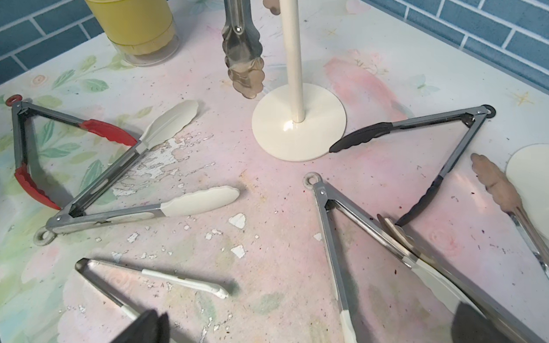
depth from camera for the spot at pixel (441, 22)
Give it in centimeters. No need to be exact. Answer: ~51 centimeters.
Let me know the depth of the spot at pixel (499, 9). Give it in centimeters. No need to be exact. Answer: ~43 centimeters.
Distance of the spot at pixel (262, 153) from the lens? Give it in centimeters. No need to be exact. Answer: ~42 centimeters.
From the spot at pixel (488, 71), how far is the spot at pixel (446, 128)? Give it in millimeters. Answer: ~148 millimeters.
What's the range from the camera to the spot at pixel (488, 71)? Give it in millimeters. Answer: ~452 millimeters.
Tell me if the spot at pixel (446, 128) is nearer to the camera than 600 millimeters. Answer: Yes.
